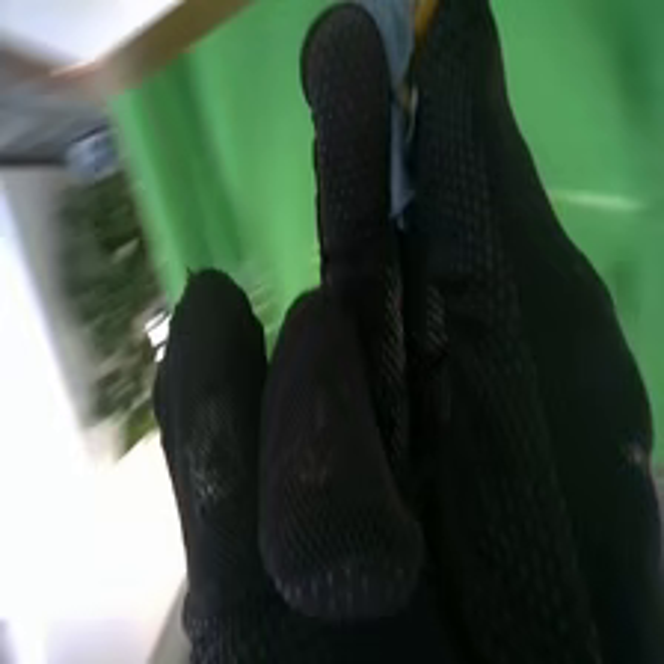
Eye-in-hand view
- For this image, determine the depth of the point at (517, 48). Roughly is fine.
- 1043 mm
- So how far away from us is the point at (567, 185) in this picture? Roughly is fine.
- 1143 mm
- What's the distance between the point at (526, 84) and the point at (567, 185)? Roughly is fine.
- 258 mm
